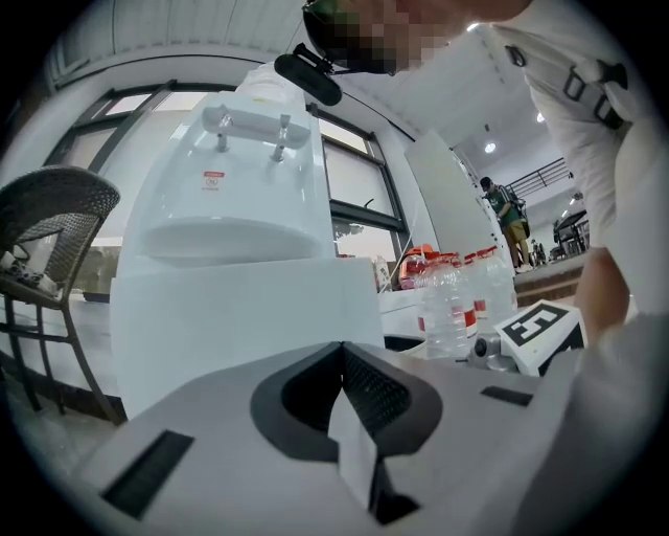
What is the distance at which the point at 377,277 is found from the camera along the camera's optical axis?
2.680 feet

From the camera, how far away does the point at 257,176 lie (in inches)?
9.38

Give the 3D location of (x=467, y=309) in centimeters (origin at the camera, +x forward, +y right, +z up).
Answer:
(49.7, 50.0, -16.5)

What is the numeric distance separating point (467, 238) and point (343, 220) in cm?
99.0

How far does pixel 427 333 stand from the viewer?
57.1 centimetres

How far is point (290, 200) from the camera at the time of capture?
0.256m

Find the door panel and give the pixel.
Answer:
[241, 314]

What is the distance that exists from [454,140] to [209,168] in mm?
3510

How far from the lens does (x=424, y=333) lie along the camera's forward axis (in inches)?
22.62

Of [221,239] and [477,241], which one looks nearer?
[221,239]

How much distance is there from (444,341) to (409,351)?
27.8 cm

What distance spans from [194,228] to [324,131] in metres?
2.009

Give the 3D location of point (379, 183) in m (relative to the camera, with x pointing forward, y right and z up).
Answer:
(1.600, 0.463, 0.924)

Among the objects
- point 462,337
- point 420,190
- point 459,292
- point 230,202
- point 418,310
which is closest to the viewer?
point 230,202

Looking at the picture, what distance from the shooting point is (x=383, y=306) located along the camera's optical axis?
698 millimetres

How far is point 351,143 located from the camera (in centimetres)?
168.3

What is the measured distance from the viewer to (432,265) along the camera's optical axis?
0.639 m

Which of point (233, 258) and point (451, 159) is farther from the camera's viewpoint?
point (451, 159)
